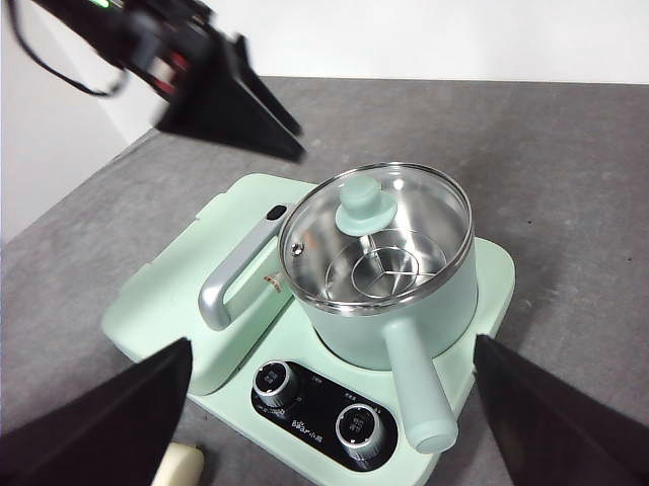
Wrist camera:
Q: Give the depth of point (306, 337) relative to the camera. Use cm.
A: It's roughly 41.6 centimeters from the lens.
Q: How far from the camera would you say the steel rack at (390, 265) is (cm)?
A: It's 38.0 centimeters away.
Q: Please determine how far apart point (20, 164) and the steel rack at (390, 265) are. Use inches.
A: ~54.0 inches
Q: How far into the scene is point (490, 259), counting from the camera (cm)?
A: About 41.7 centimeters.
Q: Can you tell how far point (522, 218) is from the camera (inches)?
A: Around 20.2 inches.
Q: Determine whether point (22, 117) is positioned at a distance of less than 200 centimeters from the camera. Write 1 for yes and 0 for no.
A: 1
